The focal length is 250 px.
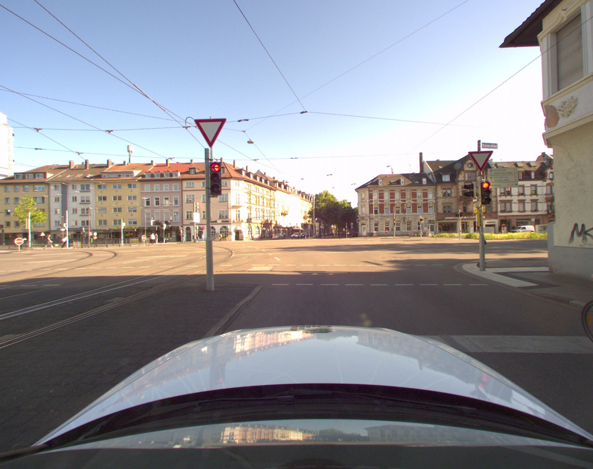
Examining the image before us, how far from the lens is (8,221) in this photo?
6200 centimetres

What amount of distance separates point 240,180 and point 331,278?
182ft

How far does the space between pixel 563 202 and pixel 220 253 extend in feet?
55.5

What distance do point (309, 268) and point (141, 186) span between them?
63143mm

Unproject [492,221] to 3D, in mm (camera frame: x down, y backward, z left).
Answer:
(-2943, -54967, -44211)

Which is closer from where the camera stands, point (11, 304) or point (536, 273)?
point (11, 304)

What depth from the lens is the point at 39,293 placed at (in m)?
6.51

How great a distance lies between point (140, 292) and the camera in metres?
6.41

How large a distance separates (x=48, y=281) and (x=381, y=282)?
10.4m

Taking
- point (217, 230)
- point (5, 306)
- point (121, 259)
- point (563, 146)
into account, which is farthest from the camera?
point (217, 230)

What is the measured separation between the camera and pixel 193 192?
194ft

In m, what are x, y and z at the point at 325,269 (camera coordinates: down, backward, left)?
(1.30, -9.67, -1.12)

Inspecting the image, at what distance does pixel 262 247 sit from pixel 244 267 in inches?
514

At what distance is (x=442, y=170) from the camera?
187ft

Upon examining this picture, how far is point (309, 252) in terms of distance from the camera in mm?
16576

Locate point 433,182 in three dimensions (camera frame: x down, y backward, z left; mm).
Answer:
(-11772, -56251, -31377)

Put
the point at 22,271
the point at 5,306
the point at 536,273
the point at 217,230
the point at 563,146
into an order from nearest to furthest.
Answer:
the point at 5,306 < the point at 563,146 < the point at 536,273 < the point at 22,271 < the point at 217,230

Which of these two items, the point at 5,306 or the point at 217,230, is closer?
the point at 5,306

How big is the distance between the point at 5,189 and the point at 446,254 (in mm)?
90901

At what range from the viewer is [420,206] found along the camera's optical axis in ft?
201

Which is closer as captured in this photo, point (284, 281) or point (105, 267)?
point (284, 281)

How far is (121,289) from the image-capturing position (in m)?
6.86

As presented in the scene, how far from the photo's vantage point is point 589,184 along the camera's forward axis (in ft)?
20.4
